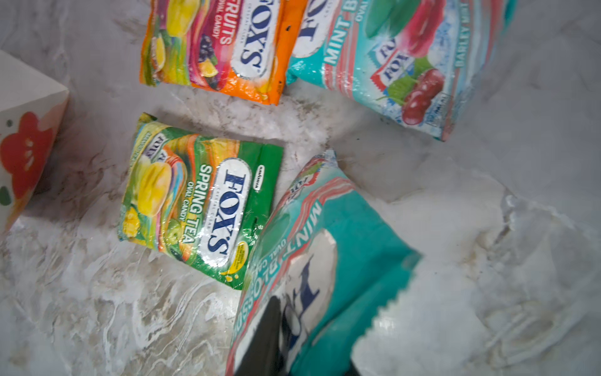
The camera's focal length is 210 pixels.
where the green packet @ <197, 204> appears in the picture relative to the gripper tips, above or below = Above
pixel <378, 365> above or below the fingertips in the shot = Below
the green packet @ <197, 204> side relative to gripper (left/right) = Left
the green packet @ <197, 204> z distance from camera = 20.3 cm
